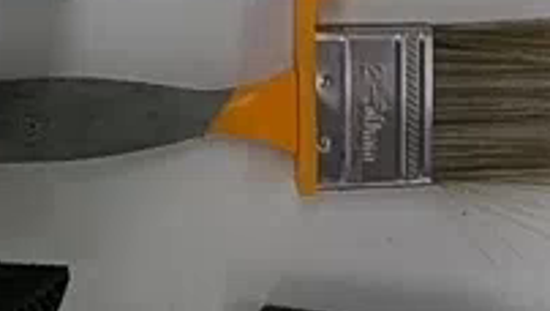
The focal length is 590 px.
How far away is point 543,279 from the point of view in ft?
0.669

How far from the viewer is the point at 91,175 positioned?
7.26 inches

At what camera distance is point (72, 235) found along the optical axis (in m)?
0.187

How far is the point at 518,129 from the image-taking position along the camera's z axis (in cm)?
18.0

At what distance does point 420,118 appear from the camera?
17.6 cm

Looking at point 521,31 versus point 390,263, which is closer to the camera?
point 521,31

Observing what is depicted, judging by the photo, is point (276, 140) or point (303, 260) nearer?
point (276, 140)

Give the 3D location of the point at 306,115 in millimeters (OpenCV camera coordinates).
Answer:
(9, -12, 172)

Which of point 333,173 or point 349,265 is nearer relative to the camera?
point 333,173

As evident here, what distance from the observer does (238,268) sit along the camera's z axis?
0.637ft

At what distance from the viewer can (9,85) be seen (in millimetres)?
167

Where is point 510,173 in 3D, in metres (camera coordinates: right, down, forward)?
(0.073, 0.005, 0.183)

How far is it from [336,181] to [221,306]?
5.7cm

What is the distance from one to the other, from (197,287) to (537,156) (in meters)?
0.115

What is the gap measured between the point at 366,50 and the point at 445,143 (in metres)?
0.037

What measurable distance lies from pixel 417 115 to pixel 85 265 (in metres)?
0.113

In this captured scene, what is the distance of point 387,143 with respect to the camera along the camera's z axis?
0.578 ft

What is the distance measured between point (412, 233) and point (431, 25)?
0.068m

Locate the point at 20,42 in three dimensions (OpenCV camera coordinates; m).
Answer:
(-0.076, -0.034, 0.175)

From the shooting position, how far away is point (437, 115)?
6.94 inches
